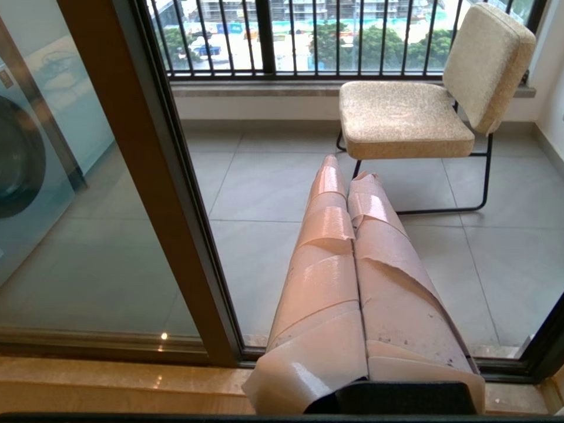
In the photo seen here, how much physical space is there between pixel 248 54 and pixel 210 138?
562 mm

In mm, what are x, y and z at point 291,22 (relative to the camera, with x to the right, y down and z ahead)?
(55, -1065, 2157)

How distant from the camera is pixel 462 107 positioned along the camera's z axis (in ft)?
5.296

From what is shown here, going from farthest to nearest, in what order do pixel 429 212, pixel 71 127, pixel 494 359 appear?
pixel 429 212
pixel 494 359
pixel 71 127

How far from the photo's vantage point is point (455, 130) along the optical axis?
155.0cm

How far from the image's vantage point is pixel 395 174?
2002mm

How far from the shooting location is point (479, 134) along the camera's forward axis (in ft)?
7.103

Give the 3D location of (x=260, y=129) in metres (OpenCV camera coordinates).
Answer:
(-0.132, -0.527, 2.485)

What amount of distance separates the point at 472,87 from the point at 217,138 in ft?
4.952

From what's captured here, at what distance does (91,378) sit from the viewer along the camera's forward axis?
1239 mm

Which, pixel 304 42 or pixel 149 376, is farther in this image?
pixel 304 42

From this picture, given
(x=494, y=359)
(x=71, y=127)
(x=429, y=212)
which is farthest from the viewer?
(x=429, y=212)

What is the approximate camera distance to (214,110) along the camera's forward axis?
2.453 metres

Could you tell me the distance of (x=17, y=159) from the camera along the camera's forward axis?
76.3 centimetres

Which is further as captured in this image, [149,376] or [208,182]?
[208,182]

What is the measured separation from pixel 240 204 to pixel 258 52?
981 millimetres

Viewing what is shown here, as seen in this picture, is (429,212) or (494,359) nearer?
(494,359)

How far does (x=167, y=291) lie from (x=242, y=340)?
0.378 meters

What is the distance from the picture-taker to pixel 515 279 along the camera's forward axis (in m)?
1.433

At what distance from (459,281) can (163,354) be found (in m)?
1.121

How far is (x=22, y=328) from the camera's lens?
1.231 metres

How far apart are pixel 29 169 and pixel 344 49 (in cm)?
187.6

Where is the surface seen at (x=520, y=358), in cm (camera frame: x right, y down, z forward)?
(74.5, 45.9, 111.6)
